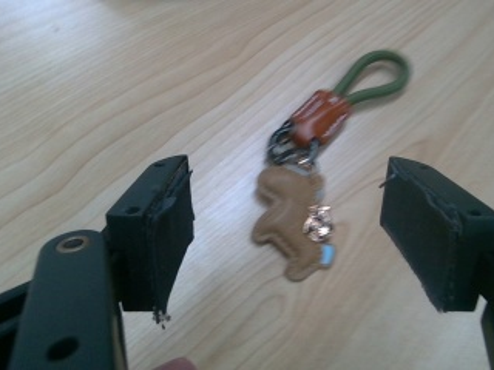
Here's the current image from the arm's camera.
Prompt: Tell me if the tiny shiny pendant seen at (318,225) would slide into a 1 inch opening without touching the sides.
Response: Yes.

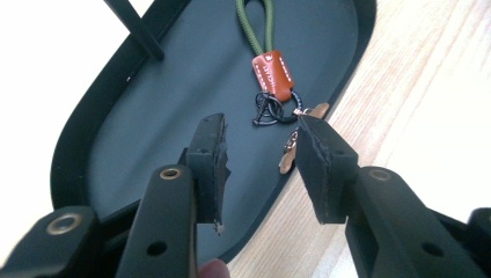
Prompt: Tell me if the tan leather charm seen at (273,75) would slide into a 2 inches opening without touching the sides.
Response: Yes.

